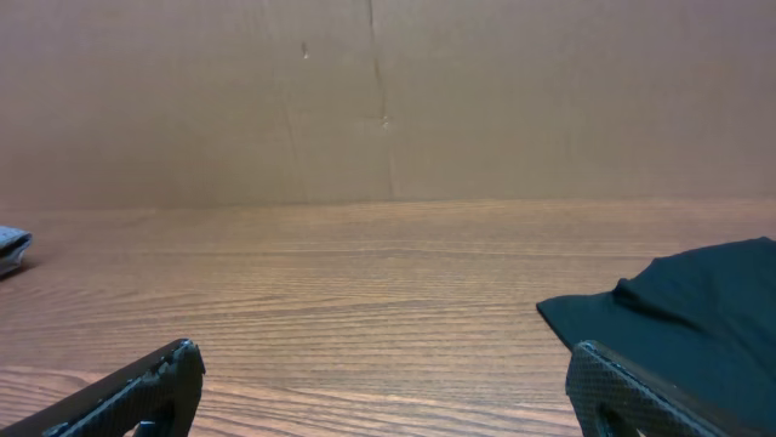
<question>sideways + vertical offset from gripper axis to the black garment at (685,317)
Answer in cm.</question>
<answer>26 centimetres to the right and 15 centimetres down</answer>
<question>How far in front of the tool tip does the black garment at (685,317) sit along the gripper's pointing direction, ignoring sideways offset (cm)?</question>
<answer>20 centimetres</answer>
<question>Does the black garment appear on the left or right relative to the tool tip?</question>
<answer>right</answer>
